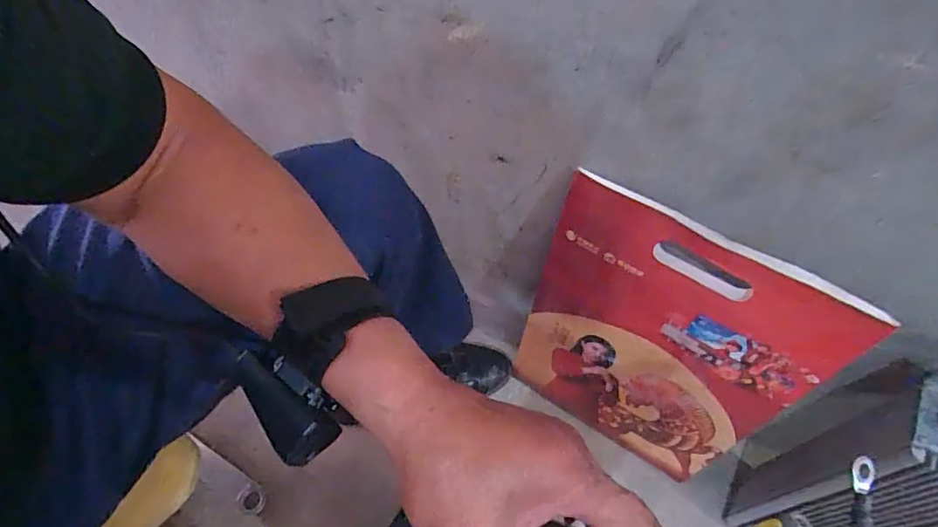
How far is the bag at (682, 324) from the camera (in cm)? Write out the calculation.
Edge pixels: (571, 180), (897, 327)
Actual size ~ 40.1 cm
Size in the image = sqrt((897 - 571)**2 + (327 - 180)**2) = 358 px
Focal length ~ 510 px
Depth = focal length * actual size / size in the image = 510 * 40.1 / 358 = 57.1 cm
